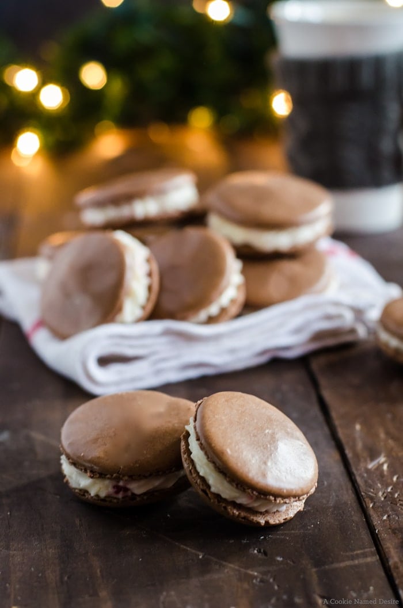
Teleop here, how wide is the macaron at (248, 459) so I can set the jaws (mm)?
About 47 millimetres
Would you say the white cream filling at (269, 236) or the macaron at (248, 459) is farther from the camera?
The white cream filling
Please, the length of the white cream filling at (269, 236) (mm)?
About 51 millimetres
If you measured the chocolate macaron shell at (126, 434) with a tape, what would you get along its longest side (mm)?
About 43 millimetres
